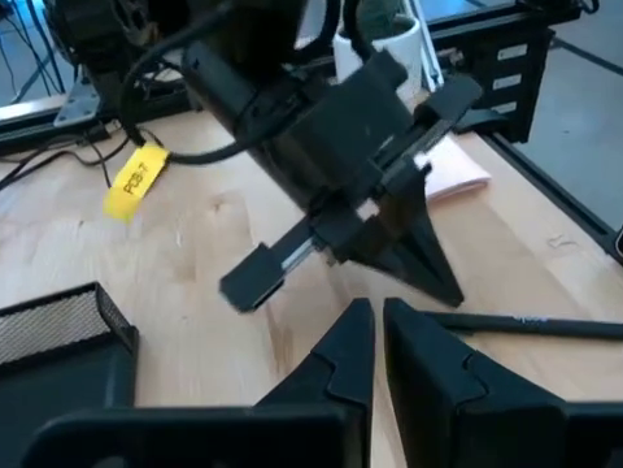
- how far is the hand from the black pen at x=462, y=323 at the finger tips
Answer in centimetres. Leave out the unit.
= 16.5
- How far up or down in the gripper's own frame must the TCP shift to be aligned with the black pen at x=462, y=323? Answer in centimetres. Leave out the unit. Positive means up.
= -8.0
